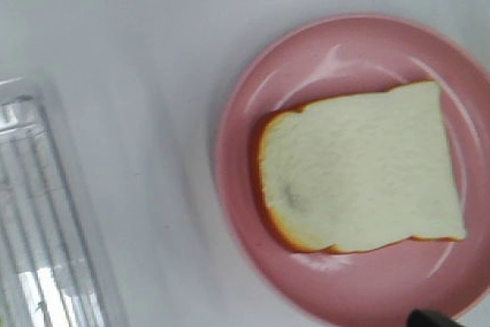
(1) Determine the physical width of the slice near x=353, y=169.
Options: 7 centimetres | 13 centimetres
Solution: 13 centimetres
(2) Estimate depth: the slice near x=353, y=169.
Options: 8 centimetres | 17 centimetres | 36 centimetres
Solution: 36 centimetres
